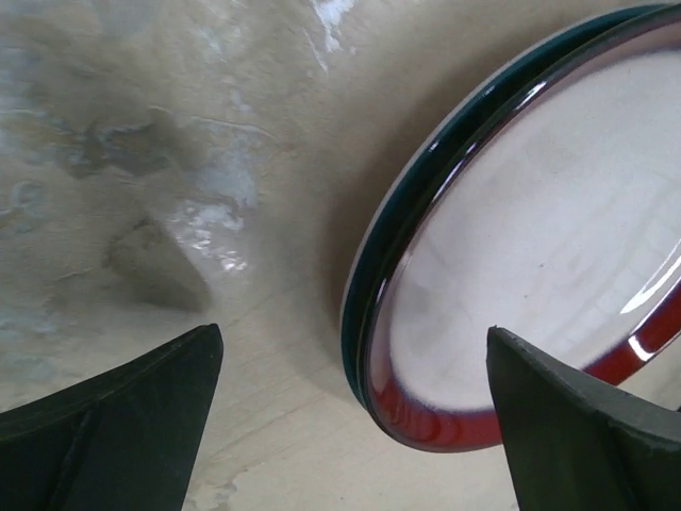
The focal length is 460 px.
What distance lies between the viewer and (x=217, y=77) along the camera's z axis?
12.0 cm

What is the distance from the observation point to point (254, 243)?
0.500ft

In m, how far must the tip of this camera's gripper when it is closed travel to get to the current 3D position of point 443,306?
0.043

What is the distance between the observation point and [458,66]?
0.142 m

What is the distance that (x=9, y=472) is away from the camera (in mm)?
66

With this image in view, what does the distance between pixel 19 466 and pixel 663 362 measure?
431 mm

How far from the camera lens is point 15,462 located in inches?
2.61

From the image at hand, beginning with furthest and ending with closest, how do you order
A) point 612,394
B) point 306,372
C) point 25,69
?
point 306,372 > point 25,69 > point 612,394

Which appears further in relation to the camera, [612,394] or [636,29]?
[636,29]

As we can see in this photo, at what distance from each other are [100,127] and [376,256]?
0.255 ft

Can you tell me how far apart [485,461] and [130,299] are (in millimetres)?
285

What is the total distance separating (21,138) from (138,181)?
1.04 inches

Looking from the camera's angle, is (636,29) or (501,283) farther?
(501,283)

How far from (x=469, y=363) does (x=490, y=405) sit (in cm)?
4.0

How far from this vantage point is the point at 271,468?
9.04 inches

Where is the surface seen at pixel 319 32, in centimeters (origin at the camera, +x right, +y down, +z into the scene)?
(-0.5, -5.9, 12.3)

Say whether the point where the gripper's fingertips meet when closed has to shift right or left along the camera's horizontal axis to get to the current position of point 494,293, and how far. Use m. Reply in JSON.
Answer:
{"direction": "right", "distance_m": 0.057}

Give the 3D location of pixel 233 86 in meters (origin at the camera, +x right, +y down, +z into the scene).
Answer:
(-0.028, -0.044, 0.123)

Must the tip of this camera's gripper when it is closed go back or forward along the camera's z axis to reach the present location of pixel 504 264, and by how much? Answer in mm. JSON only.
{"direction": "forward", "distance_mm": 23}

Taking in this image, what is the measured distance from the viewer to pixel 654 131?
0.516 feet

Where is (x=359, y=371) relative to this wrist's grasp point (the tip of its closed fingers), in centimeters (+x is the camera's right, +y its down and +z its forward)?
(0.2, 1.3, 0.4)

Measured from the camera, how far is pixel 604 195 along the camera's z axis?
0.557ft

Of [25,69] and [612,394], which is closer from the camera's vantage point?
[612,394]

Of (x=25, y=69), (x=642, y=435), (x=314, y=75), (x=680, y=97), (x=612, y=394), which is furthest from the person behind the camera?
(x=680, y=97)

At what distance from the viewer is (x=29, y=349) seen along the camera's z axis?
14.5cm

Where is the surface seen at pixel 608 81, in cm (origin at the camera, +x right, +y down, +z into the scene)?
(8.4, -5.4, 13.7)
